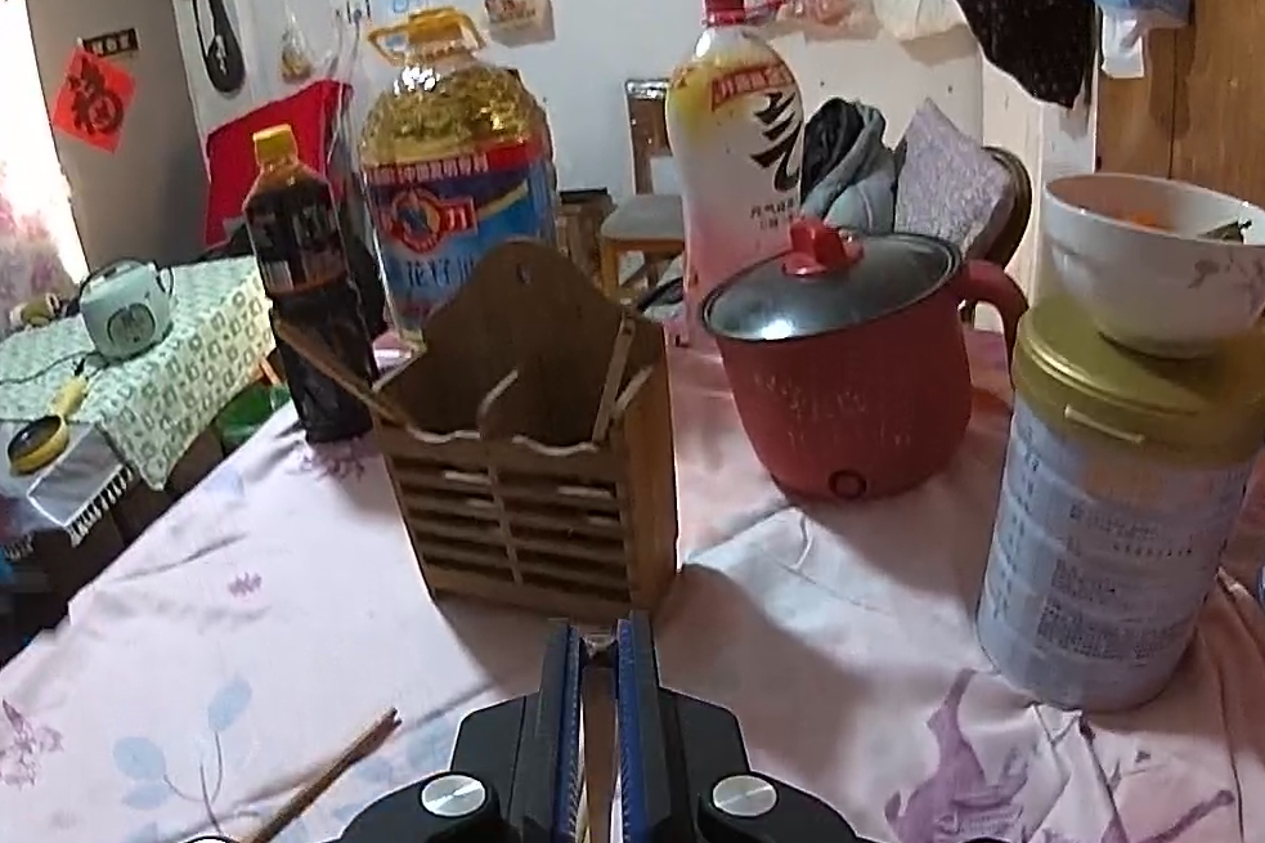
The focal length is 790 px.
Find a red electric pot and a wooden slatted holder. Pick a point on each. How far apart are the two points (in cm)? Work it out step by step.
Red electric pot: pixel (839, 339), depth ≈ 41.3 cm
Wooden slatted holder: pixel (524, 433), depth ≈ 40.6 cm
Offset in the image plane ≈ 17.6 cm
Depth offset = 41.3 - 40.6 = 0.7 cm
Distance = √(offset in the image plane² + depth offset²) = √(17.6² + 0.7²) = 17.6 cm
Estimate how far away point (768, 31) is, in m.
2.232
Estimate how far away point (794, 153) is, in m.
0.559
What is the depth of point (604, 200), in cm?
256.5
